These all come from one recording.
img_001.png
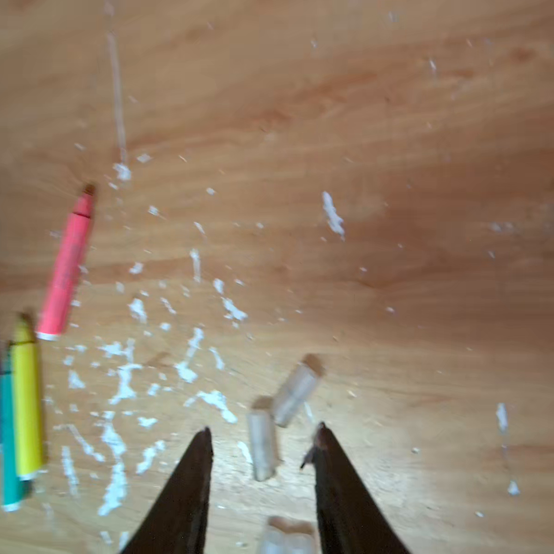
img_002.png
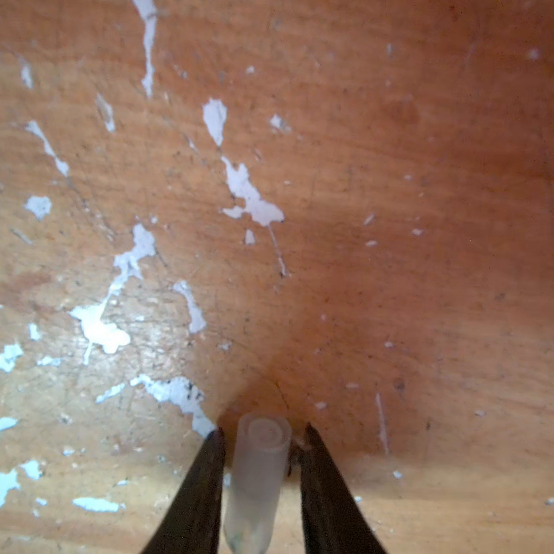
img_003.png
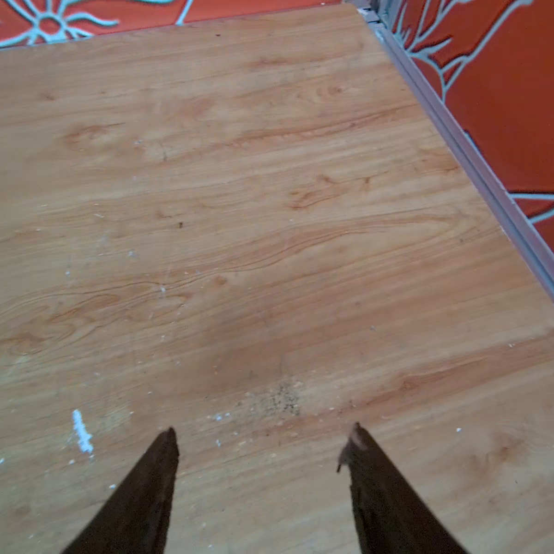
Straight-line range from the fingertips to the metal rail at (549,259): 0.387 m.
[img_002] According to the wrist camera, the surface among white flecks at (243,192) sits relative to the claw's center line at 0.067 m up.
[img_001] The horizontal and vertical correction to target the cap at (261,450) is 0.001 m right and 0.100 m down.
